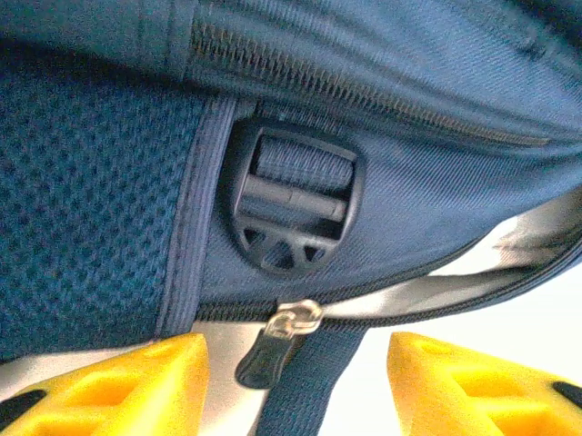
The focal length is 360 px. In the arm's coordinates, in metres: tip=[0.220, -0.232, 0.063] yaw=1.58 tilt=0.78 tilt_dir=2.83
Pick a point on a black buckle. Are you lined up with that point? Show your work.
Black buckle: at (291, 213)
Where the gripper would land, going straight down: (280, 343)
Offset right in the picture ≈ -0.003 m
Offset up in the picture ≈ 0.036 m
Picture right, in the arm's axes = (cos(yaw), sin(yaw)) = (cos(1.58), sin(1.58)) = (-0.009, 1.000)
Picture up, in the arm's axes = (-sin(yaw), cos(yaw)) = (-1.000, -0.009)
Move = offset right × picture right + offset up × picture up = -0.003 × (-0.009, 1.000) + 0.036 × (-1.000, -0.009) = (-0.036, -0.003) m
Goal = tip + move = (0.220, -0.232) + (-0.036, -0.003) = (0.184, -0.235) m
Distance to move = √((-0.036)² + (-0.003)²) = 0.036 m
Lined up (within 0.02 m)? 0.036 ≥ 0.02, so no
